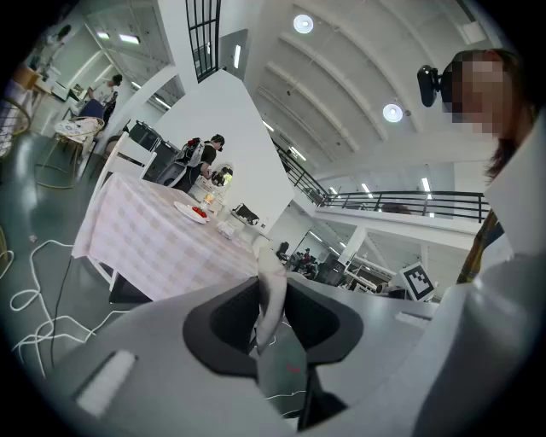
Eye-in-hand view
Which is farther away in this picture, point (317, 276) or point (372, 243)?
Point (372, 243)
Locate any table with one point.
(162, 235)
